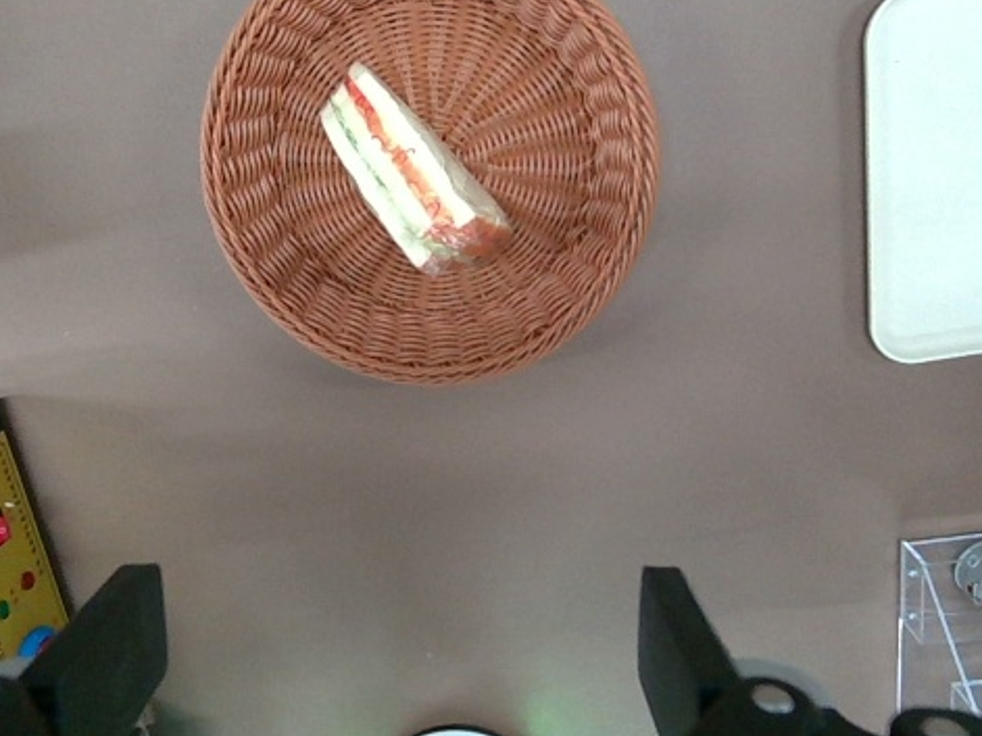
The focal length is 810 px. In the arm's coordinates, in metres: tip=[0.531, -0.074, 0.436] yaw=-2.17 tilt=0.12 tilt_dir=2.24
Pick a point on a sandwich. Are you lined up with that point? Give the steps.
Sandwich: at (411, 178)
Going straight down, the gripper lands at: (462, 262)
Offset right in the picture ~ -0.030 m
Offset up in the picture ~ 0.045 m
Picture right, in the arm's axes = (cos(yaw), sin(yaw)) = (cos(-2.17), sin(-2.17)) = (-0.564, -0.826)
Picture up, in the arm's axes = (-sin(yaw), cos(yaw)) = (0.826, -0.564)
Move = offset right * picture right + offset up * picture up = -0.030 * (-0.564, -0.826) + 0.045 * (0.826, -0.564) = (0.054, -0.001) m
Goal = tip + move = (0.531, -0.074) + (0.054, -0.001) = (0.585, -0.075) m
Distance to move = sqrt(0.054**2 + (-0.001)**2) = 0.054 m
Lined up (within 0.02 m)? 0.054 >= 0.02, so no
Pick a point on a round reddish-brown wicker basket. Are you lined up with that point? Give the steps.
Round reddish-brown wicker basket: at (286, 255)
Going straight down, the gripper lands at: (462, 262)
Offset right in the picture ~ -0.127 m
Offset up in the picture ~ -0.016 m
Picture right, in the arm's axes = (cos(yaw), sin(yaw)) = (cos(-2.17), sin(-2.17)) = (-0.564, -0.826)
Picture up, in the arm's axes = (-sin(yaw), cos(yaw)) = (0.826, -0.564)
Move = offset right * picture right + offset up * picture up = -0.127 * (-0.564, -0.826) + (-0.016) * (0.826, -0.564) = (0.058, 0.114) m
Goal = tip + move = (0.531, -0.074) + (0.058, 0.114) = (0.589, 0.040) m
Distance to move = sqrt(0.058**2 + 0.114**2) = 0.128 m
Lined up (within 0.02 m)? 0.128 >= 0.02, so no
